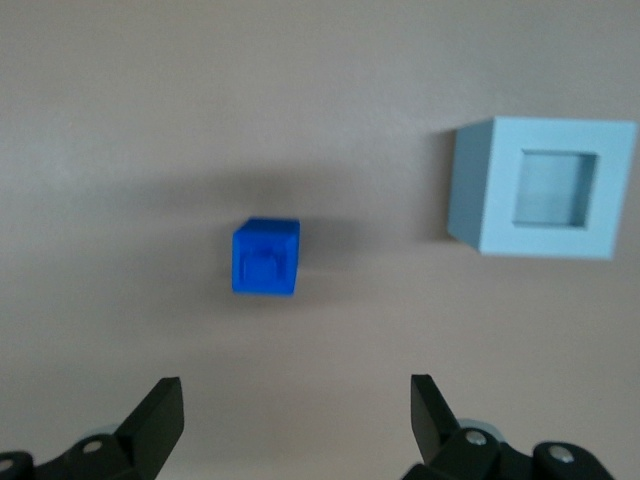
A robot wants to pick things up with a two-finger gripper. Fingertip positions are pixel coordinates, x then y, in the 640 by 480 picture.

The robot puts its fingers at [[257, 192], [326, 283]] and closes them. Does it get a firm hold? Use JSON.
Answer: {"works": false, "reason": "slips"}

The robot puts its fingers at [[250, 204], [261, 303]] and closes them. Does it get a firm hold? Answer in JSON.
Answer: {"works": true}

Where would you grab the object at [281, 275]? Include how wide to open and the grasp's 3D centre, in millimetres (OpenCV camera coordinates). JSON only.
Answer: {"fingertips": [[225, 253], [312, 260]], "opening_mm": 69, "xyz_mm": [-44, 13, 303]}

